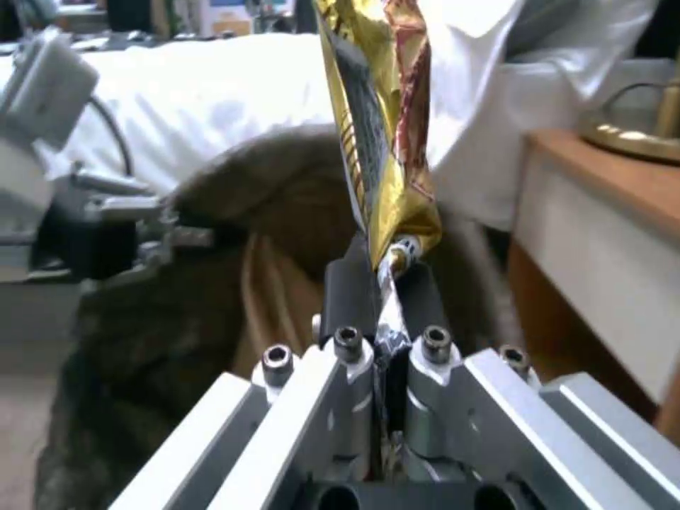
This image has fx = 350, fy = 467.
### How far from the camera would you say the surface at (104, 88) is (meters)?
0.682

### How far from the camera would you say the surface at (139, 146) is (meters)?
0.698

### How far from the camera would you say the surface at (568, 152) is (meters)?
0.542

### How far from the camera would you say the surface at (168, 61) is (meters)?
0.707

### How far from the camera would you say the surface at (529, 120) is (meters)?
0.658

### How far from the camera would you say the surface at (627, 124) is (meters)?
0.551

